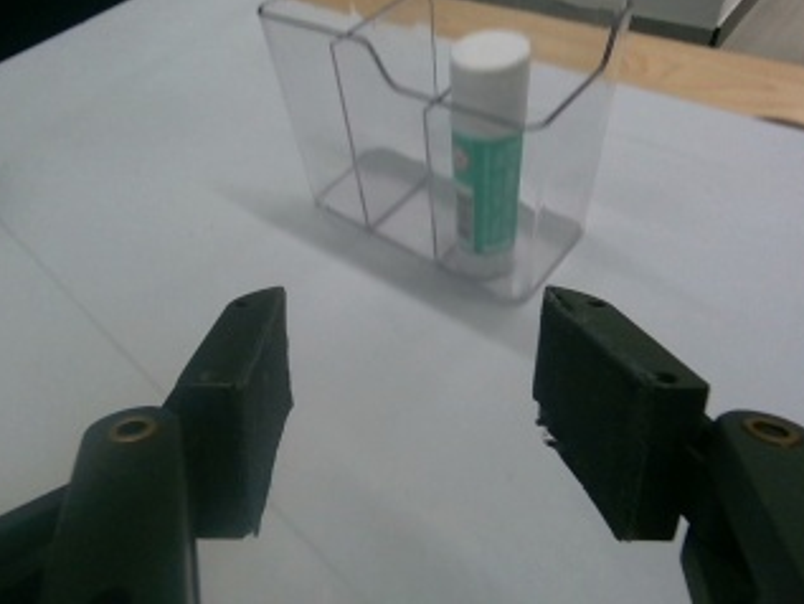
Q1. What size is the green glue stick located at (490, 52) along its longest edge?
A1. 0.094 m

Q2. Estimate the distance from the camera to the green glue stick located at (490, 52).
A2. 0.175 m

